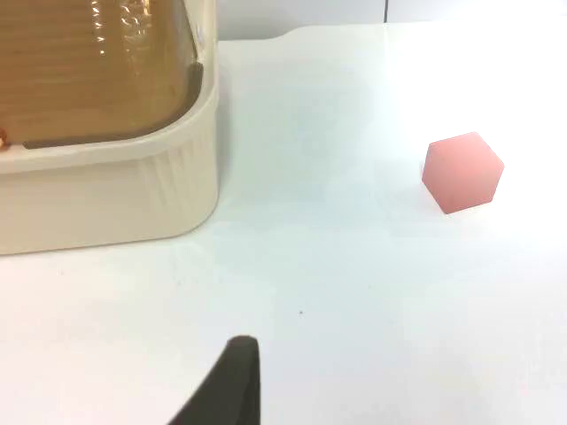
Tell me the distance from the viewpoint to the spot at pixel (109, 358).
Looks like 0.430 m.
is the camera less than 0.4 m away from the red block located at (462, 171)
no
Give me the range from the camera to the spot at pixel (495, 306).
It's 0.442 m away.
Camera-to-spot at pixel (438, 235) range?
Estimated at 0.494 m.
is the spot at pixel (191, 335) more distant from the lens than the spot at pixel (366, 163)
no
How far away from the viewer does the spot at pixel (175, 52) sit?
It's 0.434 m away.
